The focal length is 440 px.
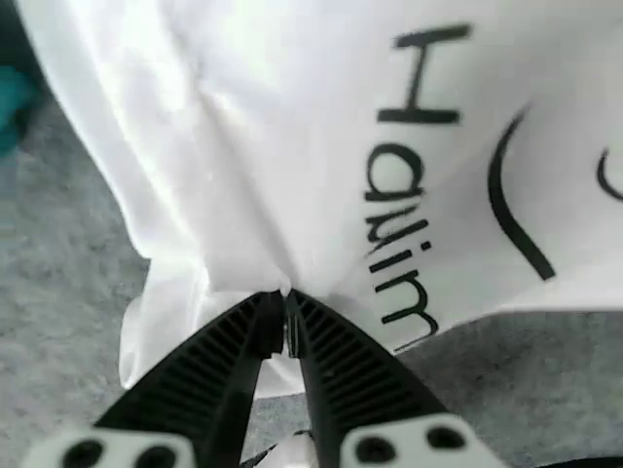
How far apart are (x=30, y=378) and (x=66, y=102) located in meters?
0.12

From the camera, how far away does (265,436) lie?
198 mm

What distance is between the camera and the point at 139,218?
0.13 meters

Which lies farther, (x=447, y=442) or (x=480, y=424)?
(x=480, y=424)

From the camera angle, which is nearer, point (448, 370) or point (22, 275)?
point (22, 275)

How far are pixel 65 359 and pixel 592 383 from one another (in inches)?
8.61

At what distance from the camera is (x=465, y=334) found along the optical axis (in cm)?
16.7

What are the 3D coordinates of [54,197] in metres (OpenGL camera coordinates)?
(-0.068, 0.009, -0.124)

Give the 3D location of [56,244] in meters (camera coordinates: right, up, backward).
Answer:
(-0.073, -0.005, -0.134)

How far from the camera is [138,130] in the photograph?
110 millimetres

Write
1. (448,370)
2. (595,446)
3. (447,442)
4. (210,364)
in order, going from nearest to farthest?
(447,442), (210,364), (448,370), (595,446)

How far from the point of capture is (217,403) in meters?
0.09

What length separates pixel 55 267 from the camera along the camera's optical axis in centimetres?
13.9

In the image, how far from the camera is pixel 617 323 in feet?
0.57

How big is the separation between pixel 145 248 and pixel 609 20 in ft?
0.43

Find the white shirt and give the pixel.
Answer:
(293, 128)

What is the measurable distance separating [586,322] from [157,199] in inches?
6.40

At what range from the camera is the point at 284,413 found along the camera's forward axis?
19.0 cm
